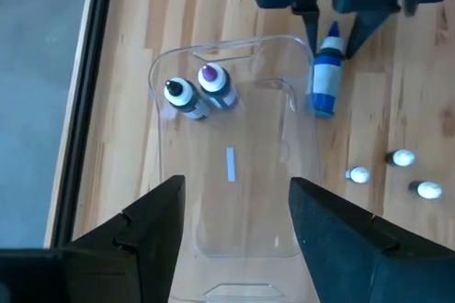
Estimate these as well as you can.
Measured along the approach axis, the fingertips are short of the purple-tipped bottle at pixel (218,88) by 22.5 centimeters.
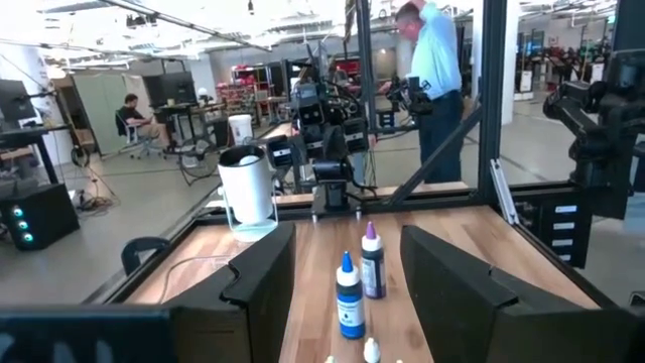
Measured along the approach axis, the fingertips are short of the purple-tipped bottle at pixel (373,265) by 32.1 centimeters.
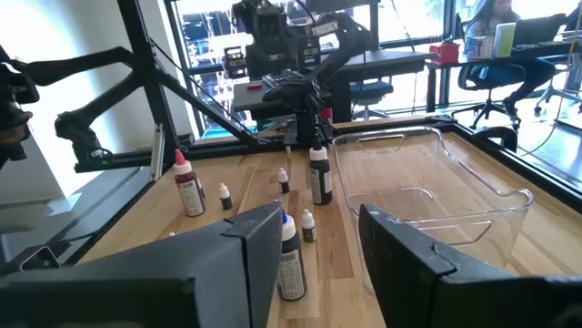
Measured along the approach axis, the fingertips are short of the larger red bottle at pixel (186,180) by 35.6 centimeters.
